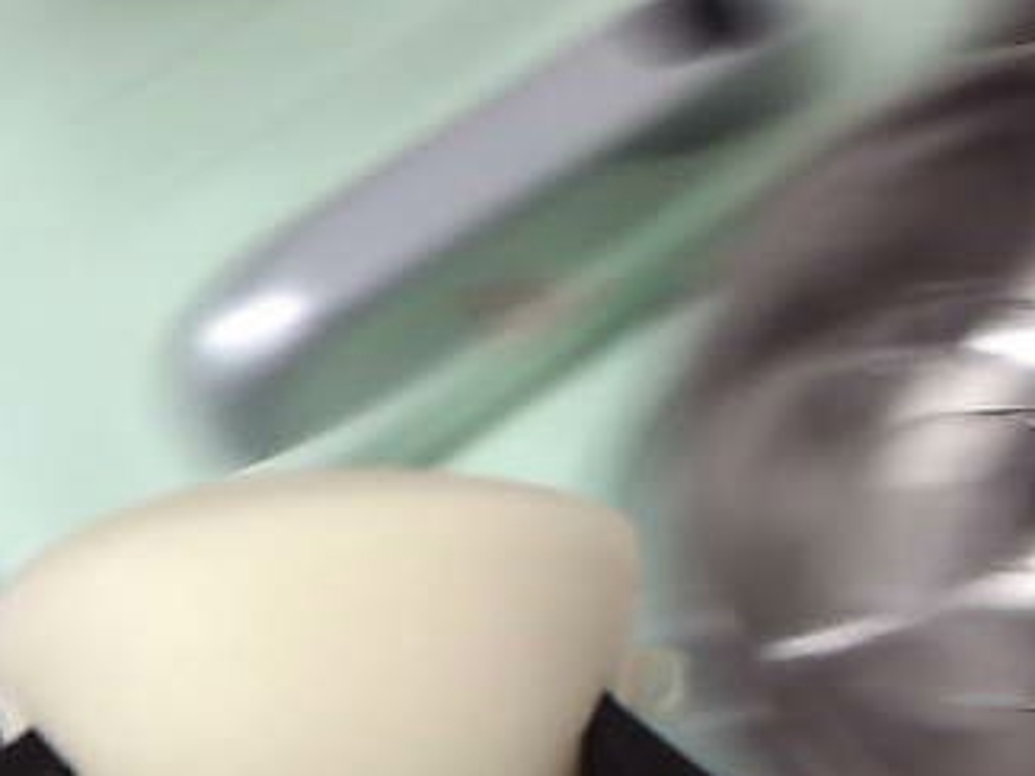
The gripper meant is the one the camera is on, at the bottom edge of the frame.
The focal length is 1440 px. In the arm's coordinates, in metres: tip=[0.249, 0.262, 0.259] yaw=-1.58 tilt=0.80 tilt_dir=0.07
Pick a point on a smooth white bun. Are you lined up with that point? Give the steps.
Smooth white bun: at (301, 710)
Spot straight below the gripper: (337, 746)
Gap right in the picture ≈ -0.001 m
Gap up in the picture ≈ -0.002 m
Picture right, in the arm's axes = (cos(yaw), sin(yaw)) = (cos(-1.58), sin(-1.58)) = (-0.009, -1.000)
Picture up, in the arm's axes = (-sin(yaw), cos(yaw)) = (1.000, -0.009)
Move = gap right × picture right + gap up × picture up = -0.001 × (-0.009, -1.000) + (-0.002) × (1.000, -0.009) = (-0.002, 0.001) m
Goal = tip + move = (0.249, 0.262) + (-0.002, 0.001) = (0.247, 0.263) m
Distance to move = √((-0.002)² + 0.001²) = 0.002 m
Lined up (within 0.02 m)? 0.002 < 0.02, so yes
